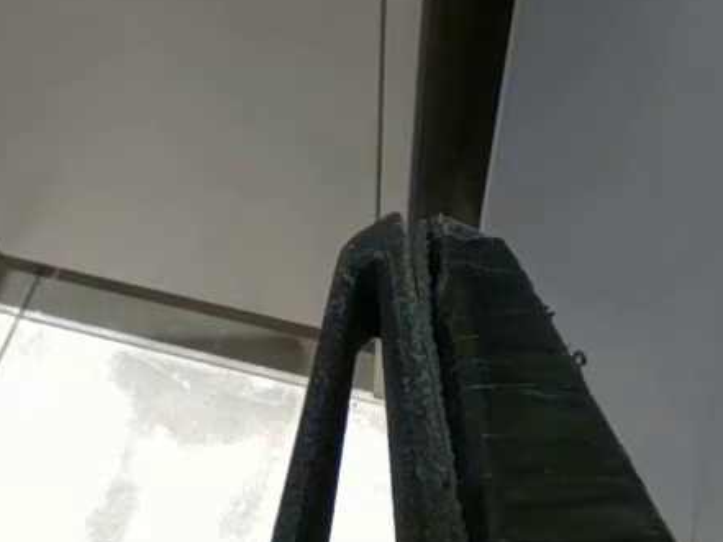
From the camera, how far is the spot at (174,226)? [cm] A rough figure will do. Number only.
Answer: 77
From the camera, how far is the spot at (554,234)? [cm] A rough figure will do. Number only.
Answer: 50
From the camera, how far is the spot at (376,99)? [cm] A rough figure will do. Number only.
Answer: 61
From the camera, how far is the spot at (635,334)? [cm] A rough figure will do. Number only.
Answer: 56
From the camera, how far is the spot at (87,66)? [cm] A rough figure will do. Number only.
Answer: 63
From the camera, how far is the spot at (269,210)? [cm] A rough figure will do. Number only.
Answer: 73
